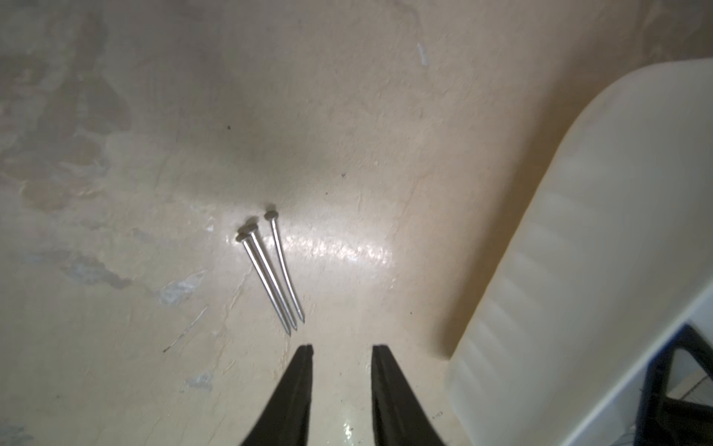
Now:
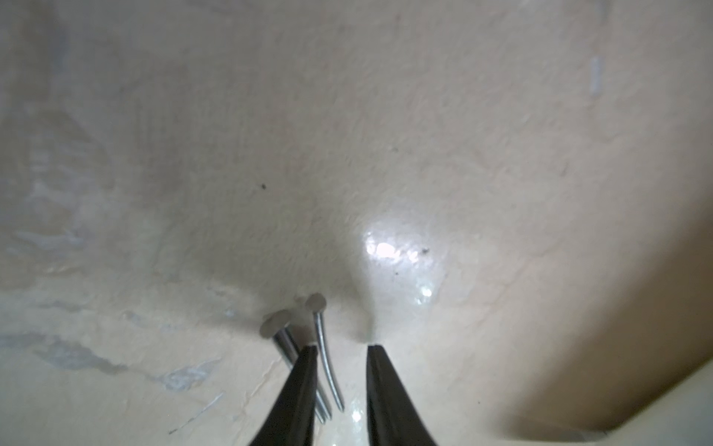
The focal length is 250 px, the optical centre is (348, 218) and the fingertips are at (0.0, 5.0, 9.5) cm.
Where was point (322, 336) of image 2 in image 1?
[280, 248]
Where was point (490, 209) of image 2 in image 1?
[380, 142]
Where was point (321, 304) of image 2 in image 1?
[276, 220]
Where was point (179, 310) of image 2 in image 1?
[173, 227]
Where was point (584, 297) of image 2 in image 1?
[463, 212]
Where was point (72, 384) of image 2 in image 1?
[87, 300]
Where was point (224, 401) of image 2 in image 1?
[208, 316]
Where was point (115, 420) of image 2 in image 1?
[119, 337]
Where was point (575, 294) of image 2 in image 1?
[456, 209]
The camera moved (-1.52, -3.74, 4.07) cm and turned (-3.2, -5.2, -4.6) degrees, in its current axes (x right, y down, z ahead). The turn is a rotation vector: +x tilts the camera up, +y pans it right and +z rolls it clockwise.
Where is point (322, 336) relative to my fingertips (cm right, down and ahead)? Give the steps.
Same point in image 1: (280, 248)
Lens distortion: small
Without the rotation = (280, 248) rotated by (3.2, 5.2, 4.6) degrees = (303, 229)
Parallax in y = 229 − 336 = -107 px
Pixels from centre = 229 − 218 = 11 px
Depth = (focal length × move down − pixels from centre × move ahead) ÷ parallax = (250 × (-3.74) − 11 × 4.07) ÷ (-107) = (-935 − 44.77) ÷ (-107) = -979.77 ÷ (-107) = 9.2 cm
Right of the camera ≈ -1.0 cm
Down from the camera ≈ 4.1 cm
Offset = (right, down, depth) − fingertips = (-1.0, 4.1, 9.2) − (0.0, 5.0, 9.5) = (-1.0, -0.9, -0.3) cm
Between the fingers? maybe
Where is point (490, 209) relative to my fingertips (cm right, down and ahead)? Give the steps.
Same point in image 1: (380, 142)
Lens distortion: small, but non-square pixels can throw off triangulation
Depth ≈ 7.9 cm
Right of the camera = (x − centre x) × depth ÷ focal length = (490 − 348) × 7.9 ÷ 250 = 4.5 cm
Down from the camera = (y − centre y) × depth ÷ focal length = (209 − 218) × 7.9 ÷ 250 = -0.3 cm
Offset = (right, down, depth) − fingertips = (4.5, -0.3, 7.9) − (0.0, 5.0, 9.5) = (4.5, -5.3, -1.6) cm
Between the fingers? no
